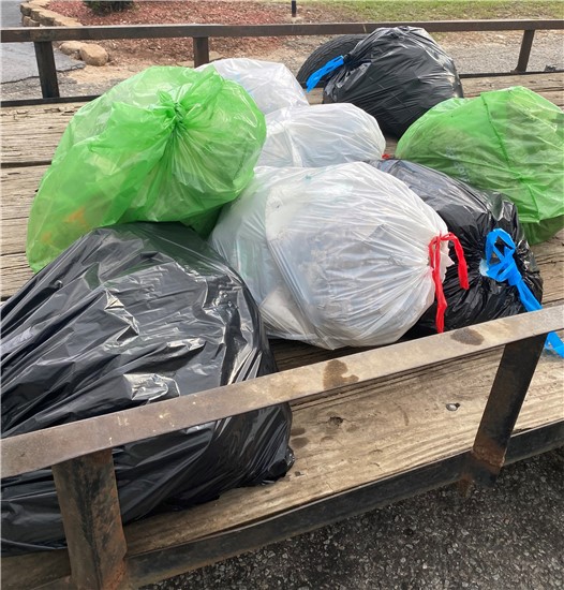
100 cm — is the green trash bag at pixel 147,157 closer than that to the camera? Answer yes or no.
no
